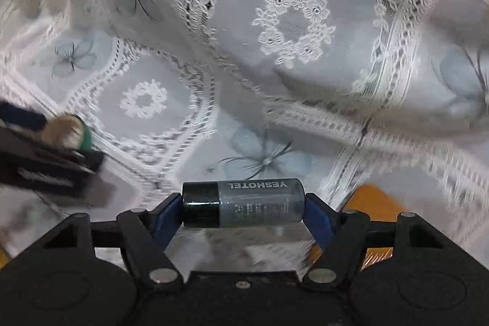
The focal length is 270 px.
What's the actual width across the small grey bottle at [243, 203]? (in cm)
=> 2.3 centimetres
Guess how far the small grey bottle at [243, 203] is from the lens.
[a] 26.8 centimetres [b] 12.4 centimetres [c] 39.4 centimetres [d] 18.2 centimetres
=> b
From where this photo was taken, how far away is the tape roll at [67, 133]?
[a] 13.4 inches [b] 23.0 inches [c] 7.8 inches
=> c
